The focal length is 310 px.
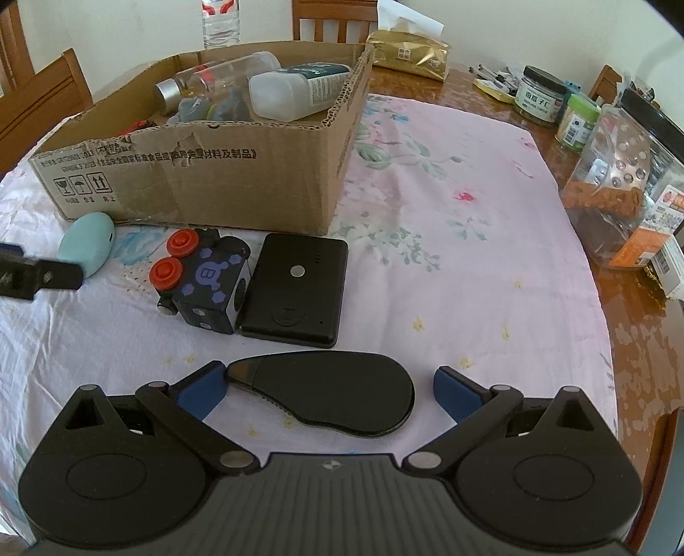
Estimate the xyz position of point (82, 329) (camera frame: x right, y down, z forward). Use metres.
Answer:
(-0.159, 0.023, 0.157)

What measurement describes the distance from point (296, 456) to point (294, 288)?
4.54 inches

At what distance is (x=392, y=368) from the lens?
0.14m

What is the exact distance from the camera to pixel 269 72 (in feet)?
0.76

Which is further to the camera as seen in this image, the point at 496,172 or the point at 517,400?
the point at 496,172

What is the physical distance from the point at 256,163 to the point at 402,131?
19.1 cm

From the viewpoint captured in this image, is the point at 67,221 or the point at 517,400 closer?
the point at 517,400

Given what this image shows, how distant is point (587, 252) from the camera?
202mm

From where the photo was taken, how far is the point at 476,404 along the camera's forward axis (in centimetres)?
9.6

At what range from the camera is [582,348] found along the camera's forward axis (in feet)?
0.51

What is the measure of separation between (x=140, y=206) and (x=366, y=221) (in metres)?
0.16

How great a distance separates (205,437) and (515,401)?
0.08 meters

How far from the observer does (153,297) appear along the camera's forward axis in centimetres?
17.2

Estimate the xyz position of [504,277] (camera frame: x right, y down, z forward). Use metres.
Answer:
(0.112, -0.011, 0.184)

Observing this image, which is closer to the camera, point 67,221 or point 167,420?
point 167,420

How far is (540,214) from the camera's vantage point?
22.1 cm

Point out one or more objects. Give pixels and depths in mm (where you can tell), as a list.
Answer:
- pink floral cloth [449,180]: 237 mm
- glossy brown wooden table [632,299]

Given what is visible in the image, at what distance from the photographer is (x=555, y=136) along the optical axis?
32.6 centimetres
